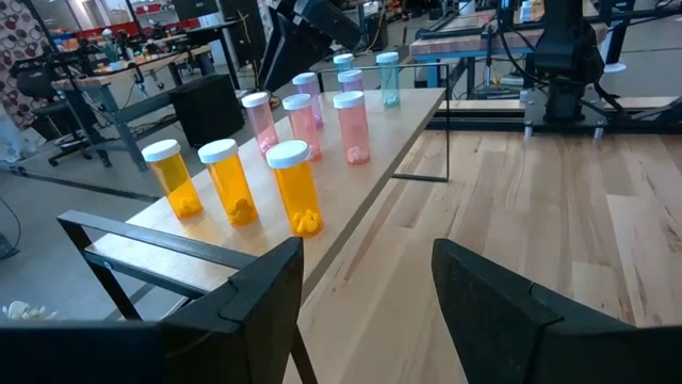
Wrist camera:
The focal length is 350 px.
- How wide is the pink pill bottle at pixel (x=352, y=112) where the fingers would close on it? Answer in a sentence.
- Measured across, the pink pill bottle at pixel (x=352, y=112) comes to 0.024 m.
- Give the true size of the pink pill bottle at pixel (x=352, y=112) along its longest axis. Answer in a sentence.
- The overall length of the pink pill bottle at pixel (x=352, y=112) works out to 0.066 m.
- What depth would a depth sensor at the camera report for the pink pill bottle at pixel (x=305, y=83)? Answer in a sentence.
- Judging by eye, the pink pill bottle at pixel (x=305, y=83) is 0.401 m from the camera.
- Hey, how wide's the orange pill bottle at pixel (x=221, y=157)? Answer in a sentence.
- Side to side, the width of the orange pill bottle at pixel (x=221, y=157) is about 0.022 m.
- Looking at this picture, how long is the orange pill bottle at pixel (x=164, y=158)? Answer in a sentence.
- From one end to the other, the orange pill bottle at pixel (x=164, y=158) is roughly 0.065 m.
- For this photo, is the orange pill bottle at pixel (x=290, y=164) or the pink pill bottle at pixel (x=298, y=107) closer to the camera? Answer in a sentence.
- Comparing the orange pill bottle at pixel (x=290, y=164) with the pink pill bottle at pixel (x=298, y=107), the nearer to the camera is the orange pill bottle.
